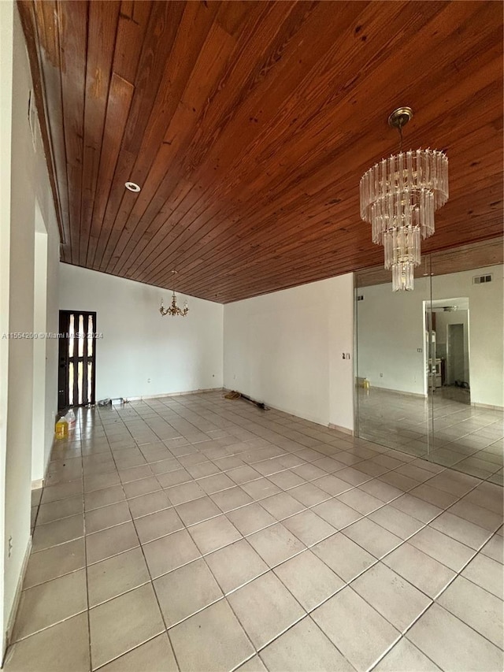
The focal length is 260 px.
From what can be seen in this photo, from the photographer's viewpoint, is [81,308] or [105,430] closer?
[105,430]

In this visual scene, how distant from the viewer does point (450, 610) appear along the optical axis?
1.45 metres

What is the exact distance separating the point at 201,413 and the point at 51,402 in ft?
9.02

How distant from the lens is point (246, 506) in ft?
7.72

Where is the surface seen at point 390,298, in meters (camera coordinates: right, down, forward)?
(2.20, -0.60, 4.14)

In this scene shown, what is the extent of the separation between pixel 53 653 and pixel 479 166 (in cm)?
368

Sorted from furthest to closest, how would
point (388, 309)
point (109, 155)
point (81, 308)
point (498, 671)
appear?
point (81, 308) → point (388, 309) → point (109, 155) → point (498, 671)

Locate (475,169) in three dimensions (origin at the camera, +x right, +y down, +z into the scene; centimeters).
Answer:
(157, -117, 184)

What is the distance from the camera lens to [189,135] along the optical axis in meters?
1.77

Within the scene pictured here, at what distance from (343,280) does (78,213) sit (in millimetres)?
3882

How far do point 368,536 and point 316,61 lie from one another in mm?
2996

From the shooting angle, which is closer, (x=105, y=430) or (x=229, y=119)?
(x=229, y=119)

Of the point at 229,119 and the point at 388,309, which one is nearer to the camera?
the point at 229,119

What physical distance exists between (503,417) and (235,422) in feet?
12.7

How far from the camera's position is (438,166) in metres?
1.48

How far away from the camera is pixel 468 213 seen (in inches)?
93.4

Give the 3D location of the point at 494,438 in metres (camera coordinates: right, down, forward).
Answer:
(3.12, 1.32, 3.37)

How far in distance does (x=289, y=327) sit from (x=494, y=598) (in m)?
4.32

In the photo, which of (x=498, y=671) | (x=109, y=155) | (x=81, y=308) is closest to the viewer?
(x=498, y=671)

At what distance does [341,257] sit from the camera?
144 inches

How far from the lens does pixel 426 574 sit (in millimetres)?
1674

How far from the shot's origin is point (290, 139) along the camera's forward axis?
173 centimetres

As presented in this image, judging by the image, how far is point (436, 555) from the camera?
1.82m
